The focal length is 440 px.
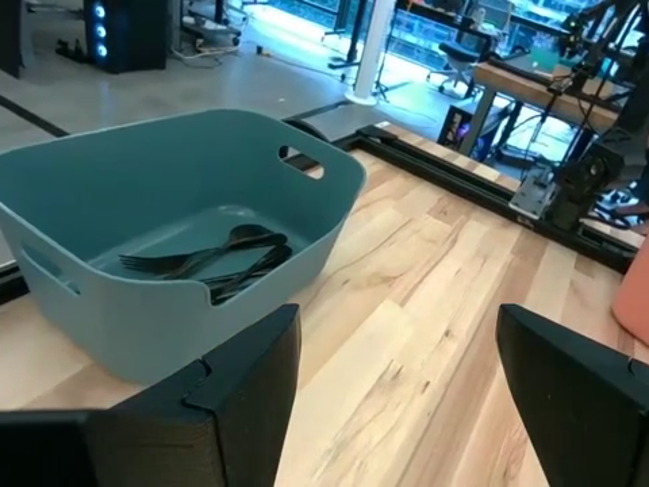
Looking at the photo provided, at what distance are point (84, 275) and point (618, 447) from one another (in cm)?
25.9

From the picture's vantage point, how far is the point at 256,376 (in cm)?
7.3

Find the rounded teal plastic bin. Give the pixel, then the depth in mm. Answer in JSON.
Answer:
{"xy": [100, 232], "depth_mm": 400}

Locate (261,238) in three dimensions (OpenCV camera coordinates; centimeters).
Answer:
(-6.7, -0.5, 48.5)

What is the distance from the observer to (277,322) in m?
0.094

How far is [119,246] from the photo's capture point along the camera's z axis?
1.394 ft

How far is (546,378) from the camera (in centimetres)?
8.0

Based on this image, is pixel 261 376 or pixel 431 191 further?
pixel 431 191

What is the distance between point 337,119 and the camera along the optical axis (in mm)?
3153

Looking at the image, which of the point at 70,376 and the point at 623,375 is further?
the point at 70,376

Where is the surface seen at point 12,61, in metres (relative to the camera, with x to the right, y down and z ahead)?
(-1.742, -1.020, 2.592)

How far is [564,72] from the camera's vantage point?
2.026 metres

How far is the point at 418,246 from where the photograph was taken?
1.818ft

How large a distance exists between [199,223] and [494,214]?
1.467 ft

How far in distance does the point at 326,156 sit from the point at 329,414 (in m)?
0.250

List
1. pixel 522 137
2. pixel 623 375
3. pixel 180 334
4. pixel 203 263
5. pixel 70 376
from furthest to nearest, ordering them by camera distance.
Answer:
pixel 522 137 → pixel 203 263 → pixel 70 376 → pixel 180 334 → pixel 623 375

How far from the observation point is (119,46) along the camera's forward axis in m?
2.884

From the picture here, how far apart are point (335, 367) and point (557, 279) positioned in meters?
0.358
